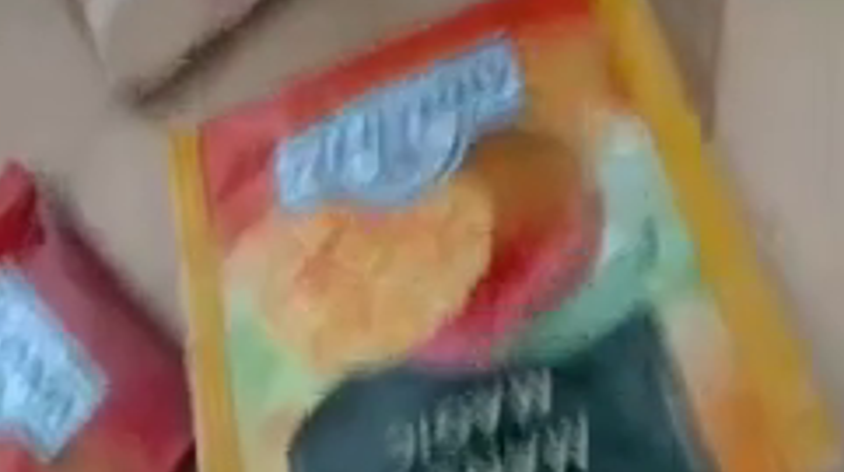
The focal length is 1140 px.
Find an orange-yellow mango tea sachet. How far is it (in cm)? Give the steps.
Pixel: (478, 323)
Edge pixels: (194, 395), (741, 207)
Span in pixels = sqrt((741 - 194)^2 + (395 - 207)^2) = 578 px
Actual span: about 6.6 cm
Depth = focal length * actual span / span in pixels = 1140 * 6.6 / 578 = 13.0 cm
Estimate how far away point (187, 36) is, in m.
0.17
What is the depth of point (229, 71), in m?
0.16
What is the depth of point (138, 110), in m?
0.17
